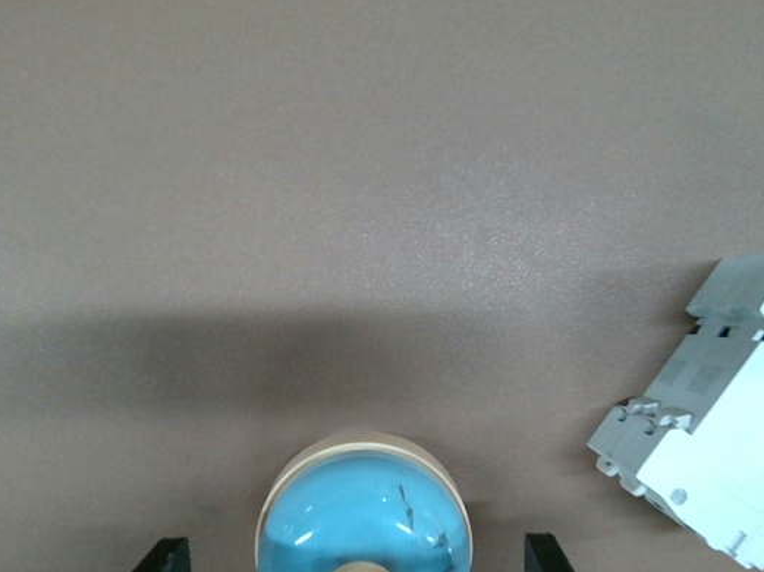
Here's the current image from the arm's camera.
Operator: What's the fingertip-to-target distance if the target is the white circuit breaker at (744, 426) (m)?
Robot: 0.11
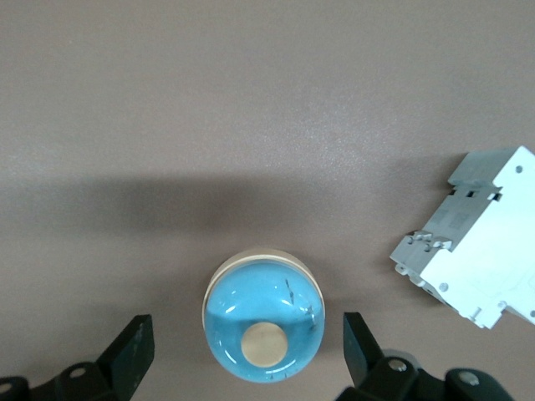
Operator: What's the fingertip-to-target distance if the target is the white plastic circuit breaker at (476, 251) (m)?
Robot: 0.11
